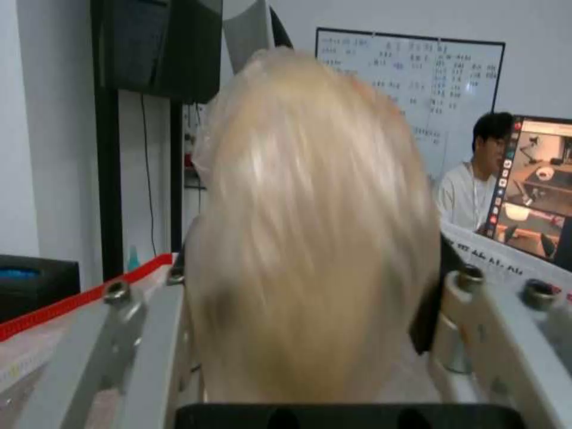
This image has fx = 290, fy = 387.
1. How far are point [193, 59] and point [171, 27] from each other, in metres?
Around 0.184 metres, point to point.
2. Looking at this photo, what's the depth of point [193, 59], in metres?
Point [193, 59] sits about 1.072 metres away.
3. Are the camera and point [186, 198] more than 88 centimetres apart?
Yes
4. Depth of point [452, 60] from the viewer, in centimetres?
Close to 255.6 centimetres.
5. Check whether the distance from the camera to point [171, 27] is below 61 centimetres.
No
